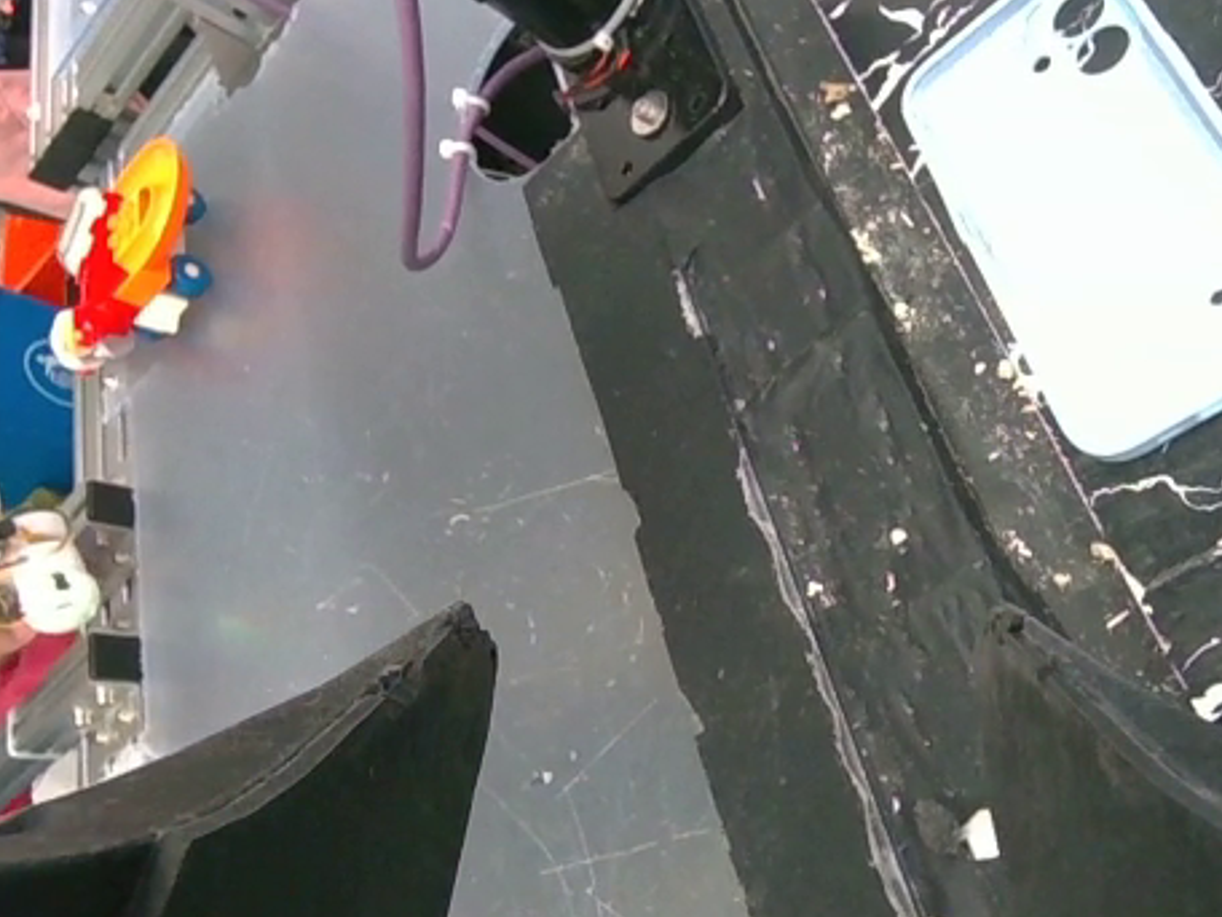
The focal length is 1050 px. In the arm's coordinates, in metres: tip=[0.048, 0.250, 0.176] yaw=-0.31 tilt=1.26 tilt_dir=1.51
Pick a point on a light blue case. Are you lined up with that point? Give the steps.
Light blue case: at (1159, 282)
Going straight down, the gripper lands at: (1117, 715)
Error right in the image ≈ 0.027 m
Error up in the image ≈ 0.114 m
Image right, in the arm's axes = (cos(yaw), sin(yaw)) = (cos(-0.31), sin(-0.31)) = (0.952, -0.305)
Image up, in the arm's axes = (-sin(yaw), cos(yaw)) = (0.305, 0.952)
Move = error right × image right + error up × image up = 0.027 × (0.952, -0.305) + 0.114 × (0.305, 0.952) = (0.060, 0.100) m
Target = tip + move = (0.048, 0.250) + (0.060, 0.100) = (0.108, 0.350) m
Distance to move = √(0.060² + 0.100²) = 0.117 m
Lined up (within 0.02 m)? 0.117 ≥ 0.02, so no
